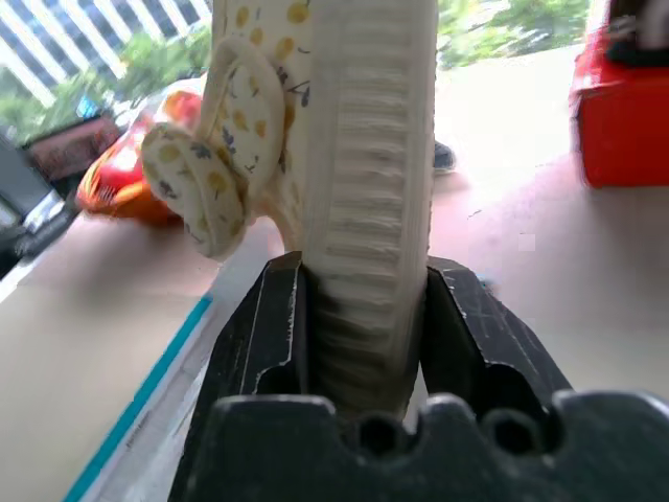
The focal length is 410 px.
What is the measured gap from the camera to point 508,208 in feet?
1.05

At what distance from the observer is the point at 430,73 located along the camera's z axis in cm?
7.0

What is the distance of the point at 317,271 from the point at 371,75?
0.117ft

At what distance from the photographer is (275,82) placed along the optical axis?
0.357 feet

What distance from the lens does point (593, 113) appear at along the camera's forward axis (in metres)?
0.27

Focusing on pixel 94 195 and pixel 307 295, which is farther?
pixel 94 195

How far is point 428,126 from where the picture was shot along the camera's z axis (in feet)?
0.23

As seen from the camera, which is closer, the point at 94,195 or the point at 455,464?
the point at 455,464

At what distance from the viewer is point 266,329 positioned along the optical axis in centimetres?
6.5

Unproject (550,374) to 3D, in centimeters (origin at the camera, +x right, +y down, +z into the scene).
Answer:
(3.3, 1.9, 6.2)

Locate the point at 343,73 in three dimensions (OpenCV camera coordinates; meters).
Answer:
(0.002, -0.031, 0.072)

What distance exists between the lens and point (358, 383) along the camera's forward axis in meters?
0.08

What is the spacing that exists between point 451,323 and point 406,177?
26 mm

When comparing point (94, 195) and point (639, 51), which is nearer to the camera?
point (639, 51)

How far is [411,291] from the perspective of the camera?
7.3 cm

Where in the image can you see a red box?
[623, 115]

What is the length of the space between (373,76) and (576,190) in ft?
0.98
